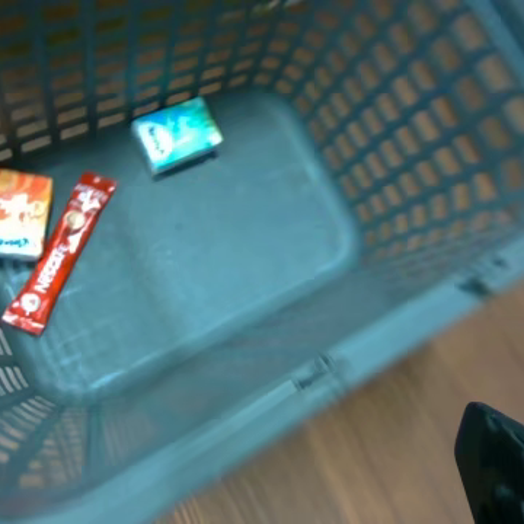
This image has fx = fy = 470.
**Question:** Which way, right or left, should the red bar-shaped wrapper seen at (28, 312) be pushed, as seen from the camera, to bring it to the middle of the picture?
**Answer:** Right.

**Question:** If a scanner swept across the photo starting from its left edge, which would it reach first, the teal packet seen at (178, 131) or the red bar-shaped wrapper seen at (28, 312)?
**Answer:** The red bar-shaped wrapper.

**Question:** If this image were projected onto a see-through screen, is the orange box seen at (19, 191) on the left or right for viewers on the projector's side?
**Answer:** Left.

